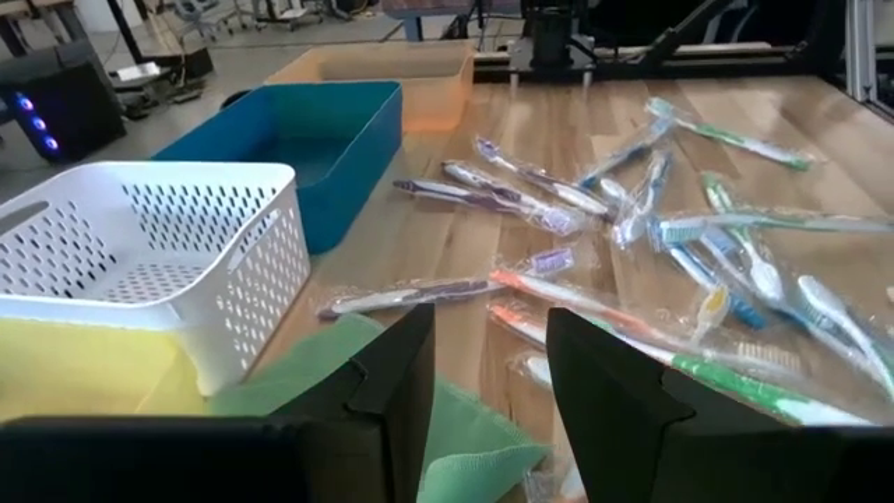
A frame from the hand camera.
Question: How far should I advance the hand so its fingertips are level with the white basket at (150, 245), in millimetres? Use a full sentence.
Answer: The axial distance from the jaws to the white basket at (150, 245) is 267 mm.

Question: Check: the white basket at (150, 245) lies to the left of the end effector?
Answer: Yes.

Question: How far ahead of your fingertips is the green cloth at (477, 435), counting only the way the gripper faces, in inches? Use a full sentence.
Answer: Along the gripper's pointing direction, the green cloth at (477, 435) lies ahead of the fingertips by 4 in.

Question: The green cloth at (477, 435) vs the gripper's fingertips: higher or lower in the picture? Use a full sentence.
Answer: In the picture, the green cloth at (477, 435) appears lower than the gripper's fingertips.

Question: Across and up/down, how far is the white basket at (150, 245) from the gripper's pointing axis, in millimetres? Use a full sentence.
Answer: The alignment correction needed for the white basket at (150, 245) in gripper coordinates is 269 mm left and 68 mm down.

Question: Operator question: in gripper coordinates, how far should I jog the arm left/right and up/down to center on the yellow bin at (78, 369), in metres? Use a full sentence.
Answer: To line the gripper up with the yellow bin at (78, 369) in its own frame, it should move 0.22 m left and 0.09 m down.

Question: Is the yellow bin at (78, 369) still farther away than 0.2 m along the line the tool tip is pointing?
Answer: No.

